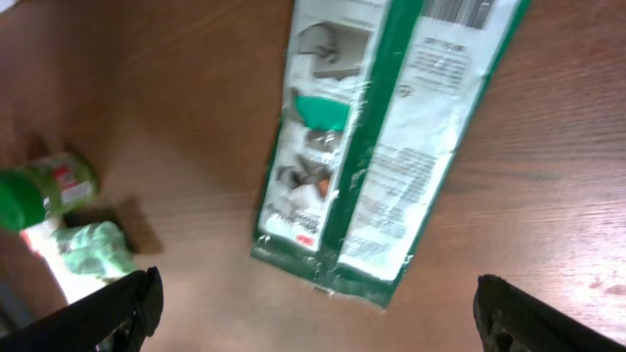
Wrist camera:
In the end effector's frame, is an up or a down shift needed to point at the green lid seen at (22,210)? down
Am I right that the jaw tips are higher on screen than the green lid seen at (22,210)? no
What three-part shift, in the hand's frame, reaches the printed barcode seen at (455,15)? right: 3.5 inches / up: 3.2 inches / forward: 5.8 inches
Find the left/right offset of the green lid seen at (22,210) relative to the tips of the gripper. left: 11.4 inches
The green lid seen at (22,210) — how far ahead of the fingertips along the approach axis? 7.8 inches
